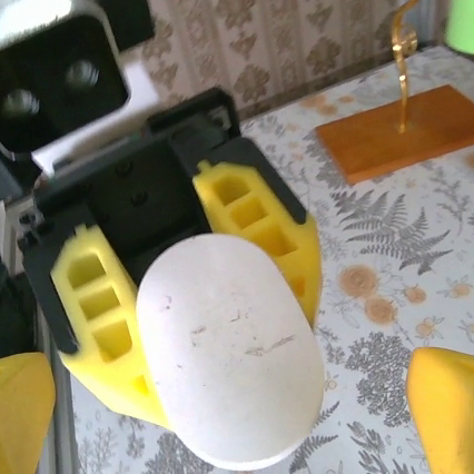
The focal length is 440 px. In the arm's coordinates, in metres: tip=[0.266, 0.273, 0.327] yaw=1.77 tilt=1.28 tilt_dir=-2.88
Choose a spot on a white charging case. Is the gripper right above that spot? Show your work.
White charging case: at (227, 363)
Where the gripper would land: (239, 394)
Offset right in the picture ≈ -0.002 m
Offset up in the picture ≈ 0.006 m
Picture right, in the arm's axes = (cos(yaw), sin(yaw)) = (cos(1.77), sin(1.77)) = (-0.198, 0.980)
Picture up, in the arm's axes = (-sin(yaw), cos(yaw)) = (-0.980, -0.198)
Move = offset right × picture right + offset up × picture up = -0.002 × (-0.198, 0.980) + 0.006 × (-0.980, -0.198) = (-0.005, -0.003) m
Goal = tip + move = (0.266, 0.273) + (-0.005, -0.003) = (0.261, 0.270) m
Distance to move = √((-0.005)² + (-0.003)²) = 0.006 m
Lined up (within 0.02 m)? 0.006 < 0.02, so yes
